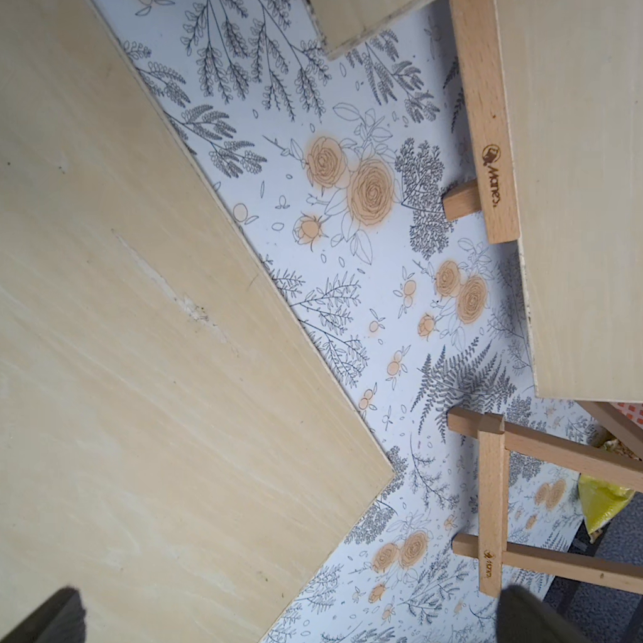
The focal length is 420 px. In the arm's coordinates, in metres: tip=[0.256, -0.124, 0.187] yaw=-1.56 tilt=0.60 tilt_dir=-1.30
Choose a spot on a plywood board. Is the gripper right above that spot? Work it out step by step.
Plywood board: pixel (9, 389)
Where the gripper would land: (112, 378)
Offset right in the image ≈ -0.047 m
Offset up in the image ≈ 0.004 m
Image right, in the arm's axes = (cos(yaw), sin(yaw)) = (cos(-1.56), sin(-1.56)) = (0.011, -1.000)
Image up, in the arm's axes = (-sin(yaw), cos(yaw)) = (1.000, 0.011)
Move = offset right * image right + offset up * image up = -0.047 * (0.011, -1.000) + 0.004 * (1.000, 0.011) = (0.003, 0.047) m
Target = tip + move = (0.256, -0.124) + (0.003, 0.047) = (0.259, -0.077) m
Length of the move = sqrt(0.003^2 + 0.047^2) = 0.047 m
Lined up (within 0.02 m)? 0.047 >= 0.02, so no
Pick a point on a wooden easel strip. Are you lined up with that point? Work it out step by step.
Wooden easel strip: pixel (482, 56)
Where the gripper would land: (112, 378)
Offset right in the image ≈ 0.202 m
Offset up in the image ≈ 0.156 m
Image right, in the arm's axes = (cos(yaw), sin(yaw)) = (cos(-1.56), sin(-1.56)) = (0.011, -1.000)
Image up, in the arm's axes = (-sin(yaw), cos(yaw)) = (1.000, 0.011)
Move = offset right * image right + offset up * image up = 0.202 * (0.011, -1.000) + 0.156 * (1.000, 0.011) = (0.158, -0.200) m
Target = tip + move = (0.256, -0.124) + (0.158, -0.200) = (0.414, -0.324) m
Length of the move = sqrt(0.158^2 + (-0.200)^2) = 0.255 m
Lined up (within 0.02 m)? 0.255 >= 0.02, so no
